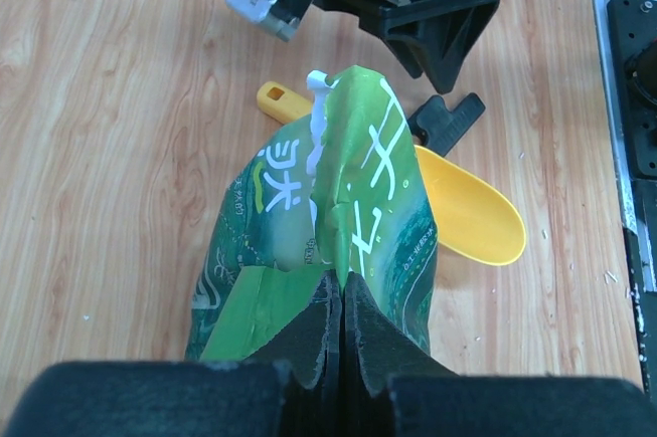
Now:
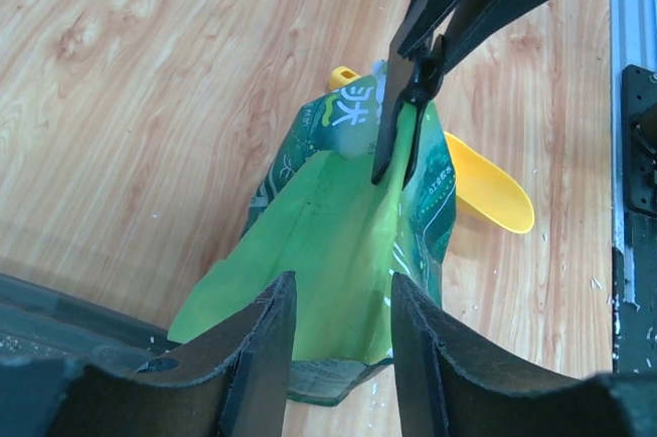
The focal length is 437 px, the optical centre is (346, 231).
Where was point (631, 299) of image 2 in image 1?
[652, 286]
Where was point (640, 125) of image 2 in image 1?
[637, 72]
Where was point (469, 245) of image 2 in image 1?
[459, 270]
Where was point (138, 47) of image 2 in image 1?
[22, 107]
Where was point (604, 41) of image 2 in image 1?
out of view
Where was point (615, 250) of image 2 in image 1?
[626, 231]
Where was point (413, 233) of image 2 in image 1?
hidden
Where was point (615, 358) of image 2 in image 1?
[642, 360]
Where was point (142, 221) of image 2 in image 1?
[72, 327]
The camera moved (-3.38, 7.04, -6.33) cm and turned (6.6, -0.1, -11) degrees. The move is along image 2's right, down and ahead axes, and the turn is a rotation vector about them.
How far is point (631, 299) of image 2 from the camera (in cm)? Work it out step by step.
Match in image 1: (652, 286)
Lens distortion: small
With the camera's turn undone = (652, 286) rotated by (-6.6, 0.1, 11) degrees = (641, 398)
Shift in y = 398 − 299 = 99 px
Pixels from centre = 398 − 231 = 167 px
Depth = (focal length × move down − pixels from centre × move ahead) ÷ shift = (437 × 7.04 − 167 × (-6.33)) ÷ 99 = (3076.48 − (-1057.11)) ÷ 99 = 4133.59 ÷ 99 = 41.8 cm
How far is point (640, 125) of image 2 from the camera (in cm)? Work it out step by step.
Match in image 1: (637, 72)
Lens distortion: small
With the camera's turn undone = (637, 72) rotated by (-6.6, 0.1, 11) degrees = (650, 183)
Shift in y = 183 − 125 = 58 px
Pixels from centre = 183 − 231 = -48 px
Depth = (focal length × move down − pixels from centre × move ahead) ÷ shift = (437 × 7.04 − (-48) × (-6.33)) ÷ 58 = (3076.48 − 303.84) ÷ 58 = 2772.64 ÷ 58 = 47.8 cm
